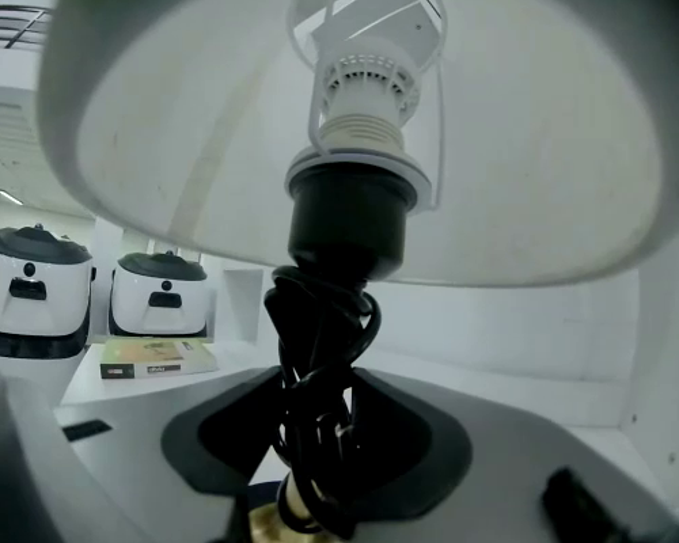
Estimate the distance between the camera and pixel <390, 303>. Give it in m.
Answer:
The camera depth at pixel <390, 303> is 0.50 meters.
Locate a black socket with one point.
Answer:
<348, 212>
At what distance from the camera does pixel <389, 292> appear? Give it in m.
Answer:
The depth of pixel <389, 292> is 0.51 meters.
